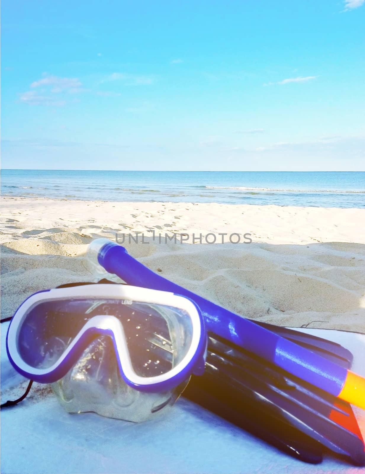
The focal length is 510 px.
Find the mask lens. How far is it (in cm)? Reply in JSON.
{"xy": [135, 317], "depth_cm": 41.3}
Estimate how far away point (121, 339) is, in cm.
40.6
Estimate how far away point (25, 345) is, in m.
0.42
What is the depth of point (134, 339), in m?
0.41
